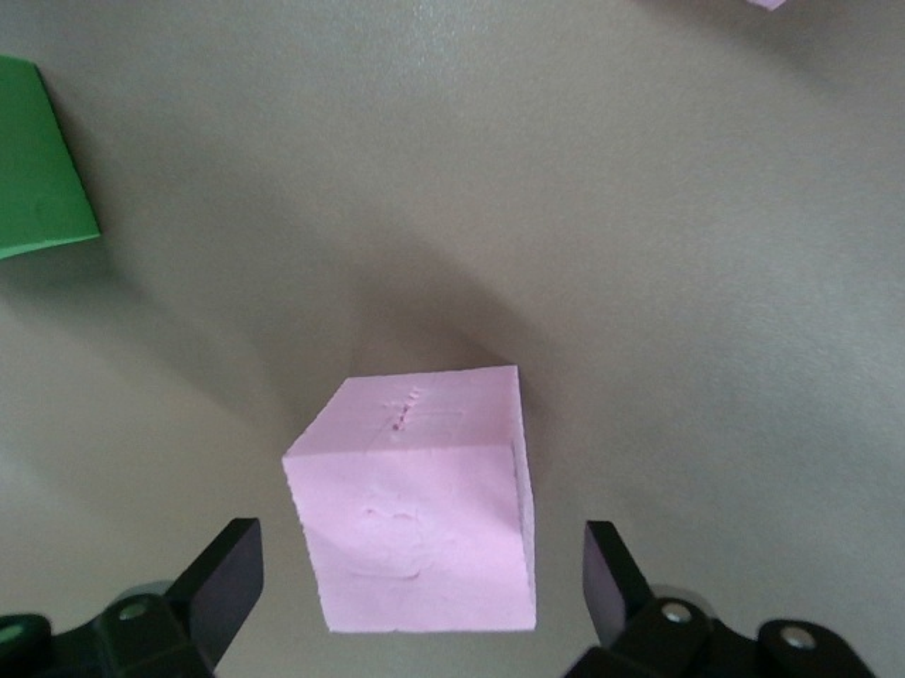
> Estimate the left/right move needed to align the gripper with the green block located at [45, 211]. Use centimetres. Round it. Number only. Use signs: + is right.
-13
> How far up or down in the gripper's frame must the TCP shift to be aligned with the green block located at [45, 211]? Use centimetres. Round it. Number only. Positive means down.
-10
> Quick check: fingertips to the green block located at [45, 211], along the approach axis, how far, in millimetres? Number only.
25
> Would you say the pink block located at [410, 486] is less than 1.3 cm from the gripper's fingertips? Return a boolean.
False
